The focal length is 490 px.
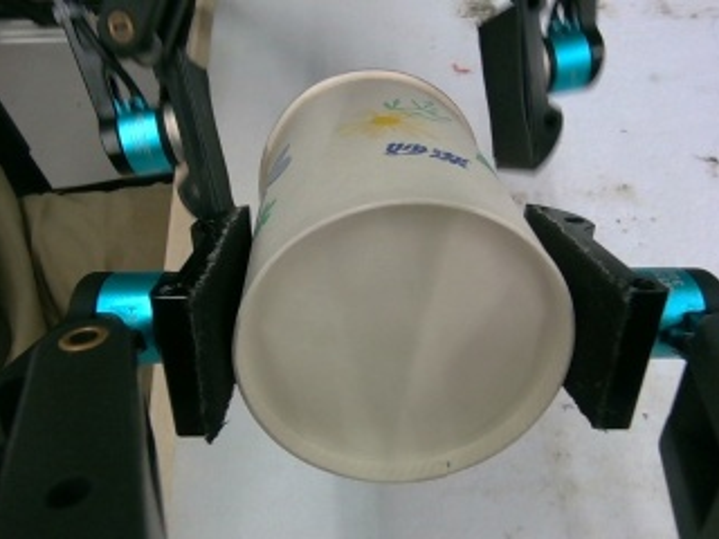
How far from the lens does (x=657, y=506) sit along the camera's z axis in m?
0.174

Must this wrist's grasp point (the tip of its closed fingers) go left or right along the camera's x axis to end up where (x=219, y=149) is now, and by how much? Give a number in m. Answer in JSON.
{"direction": "left", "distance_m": 0.039}

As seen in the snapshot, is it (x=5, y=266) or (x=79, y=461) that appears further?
(x=5, y=266)

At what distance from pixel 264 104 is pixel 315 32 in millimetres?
66

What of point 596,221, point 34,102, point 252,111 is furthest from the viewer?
point 34,102

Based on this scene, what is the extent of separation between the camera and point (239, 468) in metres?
0.182

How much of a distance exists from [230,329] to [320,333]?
0.017m

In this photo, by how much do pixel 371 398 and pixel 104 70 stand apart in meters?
0.094

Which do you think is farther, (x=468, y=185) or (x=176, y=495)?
(x=176, y=495)

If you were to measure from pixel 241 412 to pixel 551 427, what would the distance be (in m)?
0.120

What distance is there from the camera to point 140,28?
0.101 metres

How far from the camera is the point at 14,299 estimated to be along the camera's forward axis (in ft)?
0.966

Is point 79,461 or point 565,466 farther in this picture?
point 565,466

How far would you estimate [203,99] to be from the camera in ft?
0.359

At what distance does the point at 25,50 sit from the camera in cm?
125.8

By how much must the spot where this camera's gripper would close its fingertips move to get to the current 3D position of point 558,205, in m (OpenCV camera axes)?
(0.089, -0.037, 0.122)

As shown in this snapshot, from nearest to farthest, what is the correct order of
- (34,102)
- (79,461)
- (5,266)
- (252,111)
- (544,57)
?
(79,461), (544,57), (252,111), (5,266), (34,102)

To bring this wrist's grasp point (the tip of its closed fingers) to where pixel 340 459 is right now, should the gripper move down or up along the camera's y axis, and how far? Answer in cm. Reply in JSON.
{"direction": "down", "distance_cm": 2.8}

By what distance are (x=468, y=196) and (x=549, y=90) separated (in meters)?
0.068

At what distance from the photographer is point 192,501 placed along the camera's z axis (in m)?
0.176

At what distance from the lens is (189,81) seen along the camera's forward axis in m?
0.106

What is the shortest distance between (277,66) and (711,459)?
278 mm

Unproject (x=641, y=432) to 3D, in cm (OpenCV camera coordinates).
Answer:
(10.6, 6.2, 18.6)

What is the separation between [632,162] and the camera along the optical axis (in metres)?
0.246

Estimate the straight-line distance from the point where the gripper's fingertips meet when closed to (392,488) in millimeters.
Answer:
98

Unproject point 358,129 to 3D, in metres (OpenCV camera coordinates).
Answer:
(0.000, -0.027, 0.092)

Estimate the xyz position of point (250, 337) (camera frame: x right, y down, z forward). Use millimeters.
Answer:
(-17, 11, 76)
